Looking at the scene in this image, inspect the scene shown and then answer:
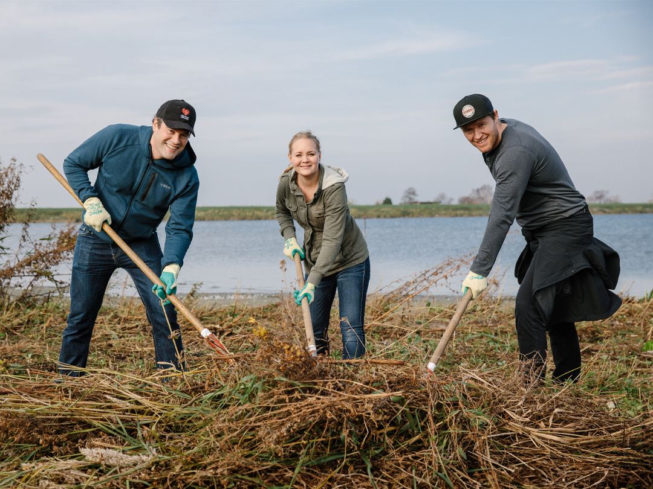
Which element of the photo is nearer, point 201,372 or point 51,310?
point 201,372

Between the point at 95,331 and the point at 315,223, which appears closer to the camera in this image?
the point at 315,223

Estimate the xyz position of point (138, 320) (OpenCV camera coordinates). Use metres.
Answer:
(-1.96, 0.80, 5.43)

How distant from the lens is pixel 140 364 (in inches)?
151

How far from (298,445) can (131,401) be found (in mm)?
895

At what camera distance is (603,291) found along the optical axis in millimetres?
3020

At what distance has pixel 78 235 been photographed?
333 centimetres

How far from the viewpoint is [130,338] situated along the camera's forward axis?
486cm

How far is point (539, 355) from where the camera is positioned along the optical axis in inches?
115

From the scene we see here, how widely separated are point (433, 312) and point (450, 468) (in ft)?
12.7

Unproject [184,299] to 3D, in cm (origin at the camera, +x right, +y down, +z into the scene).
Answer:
(-174, 67, 637)

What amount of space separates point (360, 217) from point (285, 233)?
27.9m

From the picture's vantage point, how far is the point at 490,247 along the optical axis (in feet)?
9.41

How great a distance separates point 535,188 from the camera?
2.98 metres

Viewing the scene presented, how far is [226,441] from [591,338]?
4247 mm

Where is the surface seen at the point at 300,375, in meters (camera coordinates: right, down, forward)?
(-0.10, 0.51, 2.03)

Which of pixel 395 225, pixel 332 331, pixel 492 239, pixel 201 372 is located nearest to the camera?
pixel 201 372

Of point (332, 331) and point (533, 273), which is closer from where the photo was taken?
point (533, 273)

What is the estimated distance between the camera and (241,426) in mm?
1923

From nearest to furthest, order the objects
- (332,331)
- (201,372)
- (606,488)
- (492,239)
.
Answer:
(606,488), (201,372), (492,239), (332,331)

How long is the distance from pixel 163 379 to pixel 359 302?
3.99 ft

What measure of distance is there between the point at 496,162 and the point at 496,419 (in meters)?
1.39

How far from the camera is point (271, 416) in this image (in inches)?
76.7
